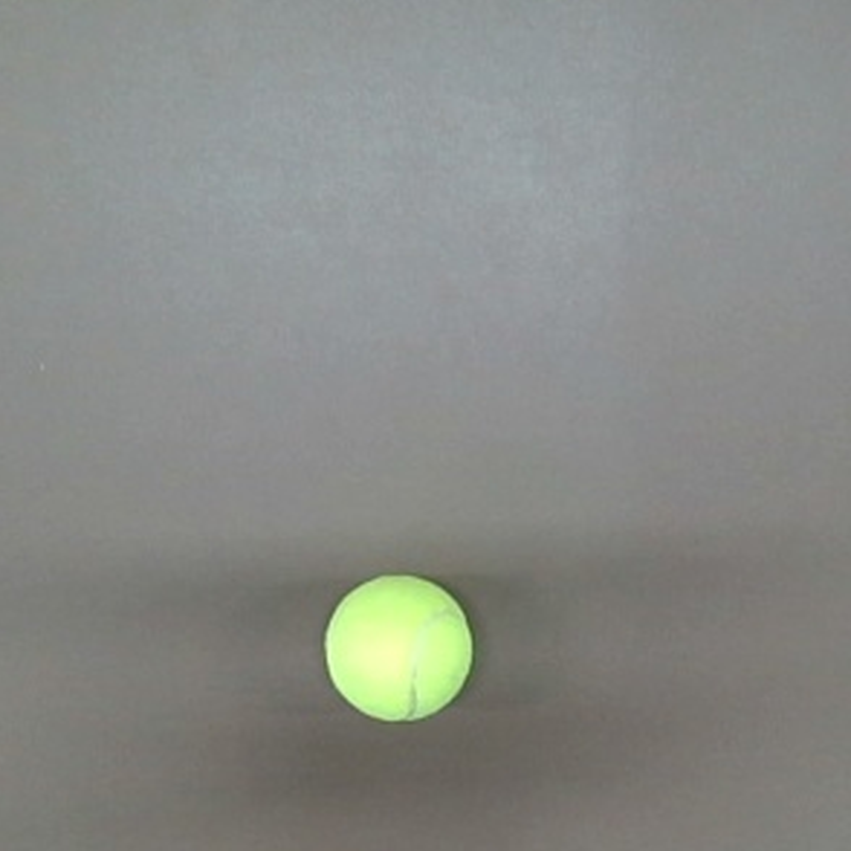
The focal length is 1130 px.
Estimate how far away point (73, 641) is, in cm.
51.4
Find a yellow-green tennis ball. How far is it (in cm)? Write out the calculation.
Position in the image: (398, 638)
Edges: (325, 648), (470, 648)
Size in pixels = 470 - 325 = 145 px
Physical size ≈ 6.1 cm
Distance = focal length × physical size / size in pixels = 1130 × 6.1 / 145 = 47.5 cm
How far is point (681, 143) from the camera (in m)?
0.47
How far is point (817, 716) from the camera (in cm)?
52.4
